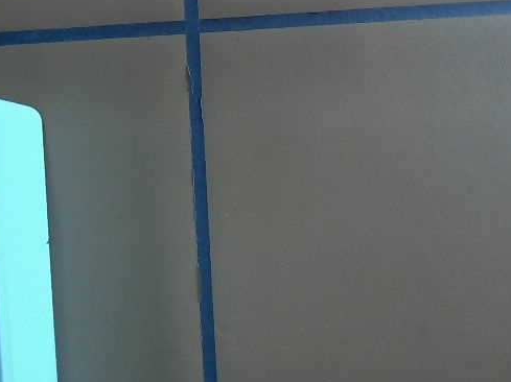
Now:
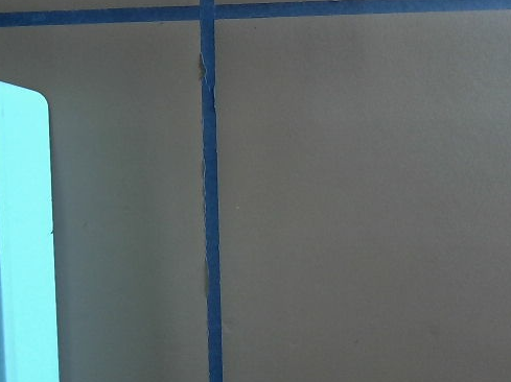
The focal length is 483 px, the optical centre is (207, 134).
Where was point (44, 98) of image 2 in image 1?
[37, 113]
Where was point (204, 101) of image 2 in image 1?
[191, 112]
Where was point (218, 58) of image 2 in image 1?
[204, 70]
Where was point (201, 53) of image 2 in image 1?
[187, 66]
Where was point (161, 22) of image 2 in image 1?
[148, 37]
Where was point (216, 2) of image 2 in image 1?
[201, 17]
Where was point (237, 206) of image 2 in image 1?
[226, 212]
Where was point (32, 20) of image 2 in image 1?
[25, 38]
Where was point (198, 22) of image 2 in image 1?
[183, 36]
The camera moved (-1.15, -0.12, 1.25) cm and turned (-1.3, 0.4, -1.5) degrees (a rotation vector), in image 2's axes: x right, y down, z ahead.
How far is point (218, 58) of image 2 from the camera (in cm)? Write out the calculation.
Match in image 1: (204, 70)
Lens distortion: small
Corrected for the turn = (204, 70) rotated by (1.3, -0.4, 1.5) degrees = (202, 59)
Shift in x = 202 - 218 = -16 px
Pixels from centre = 202 - 207 = -5 px
Depth = (focal length * move right - pixels from centre * move ahead) / shift = (483 * (-1.15) - (-5) * 1.25) / (-16) = (-555.45 - (-6.25)) / (-16) = -549.2 / (-16) = 34.3 cm
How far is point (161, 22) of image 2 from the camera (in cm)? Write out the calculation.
Match in image 1: (148, 37)
Lens distortion: small
Corrected for the turn = (148, 37) rotated by (1.3, -0.4, 1.5) degrees = (147, 24)
Shift in x = 147 - 161 = -14 px
Pixels from centre = 147 - 207 = -60 px
Depth = (focal length * move right - pixels from centre * move ahead) / shift = (483 * (-1.15) - (-60) * 1.25) / (-14) = (-555.45 - (-75)) / (-14) = -480.45 / (-14) = 34.3 cm
